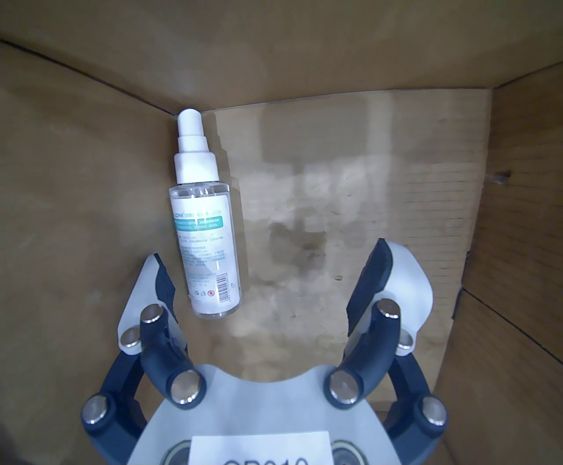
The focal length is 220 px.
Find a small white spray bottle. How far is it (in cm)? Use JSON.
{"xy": [200, 201], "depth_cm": 14.0}
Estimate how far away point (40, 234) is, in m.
0.077
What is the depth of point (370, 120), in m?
0.145
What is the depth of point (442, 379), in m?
0.192
